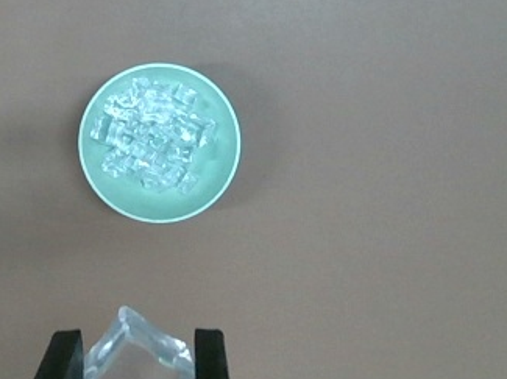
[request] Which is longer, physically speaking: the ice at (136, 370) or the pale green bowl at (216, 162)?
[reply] pale green bowl
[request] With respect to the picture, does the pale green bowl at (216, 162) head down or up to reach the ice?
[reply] down
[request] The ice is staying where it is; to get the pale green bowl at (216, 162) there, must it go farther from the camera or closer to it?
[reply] closer
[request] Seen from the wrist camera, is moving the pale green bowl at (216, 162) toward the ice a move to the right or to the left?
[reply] left
